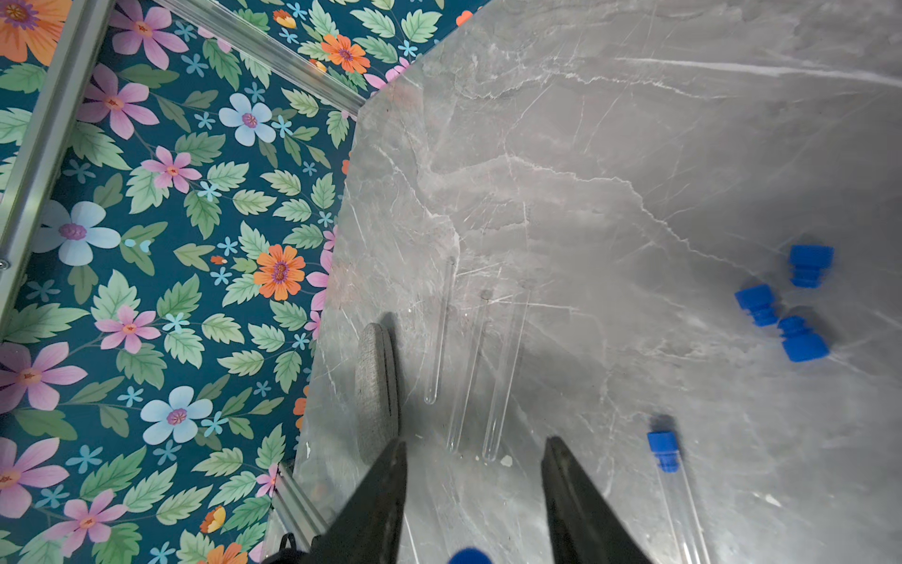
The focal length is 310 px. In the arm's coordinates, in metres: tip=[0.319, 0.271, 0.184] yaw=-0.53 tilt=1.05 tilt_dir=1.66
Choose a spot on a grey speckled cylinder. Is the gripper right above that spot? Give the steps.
Grey speckled cylinder: at (376, 391)
Where the gripper would land: (651, 420)
Gap right in the picture: about -0.291 m
Gap up in the picture: about 0.012 m
Picture right, in the arm's axes = (cos(yaw), sin(yaw)) = (cos(-0.53), sin(-0.53)) = (0.863, -0.506)
Picture up, in the arm's axes = (-sin(yaw), cos(yaw)) = (0.506, 0.863)
Move = gap right * picture right + gap up * picture up = -0.291 * (0.863, -0.506) + 0.012 * (0.506, 0.863) = (-0.245, 0.158) m
Goal = tip + move = (0.319, 0.271) + (-0.245, 0.158) = (0.074, 0.429) m
Length of the move = sqrt((-0.245)^2 + 0.158^2) = 0.292 m
Lined up (within 0.02 m)? 0.292 >= 0.02, so no
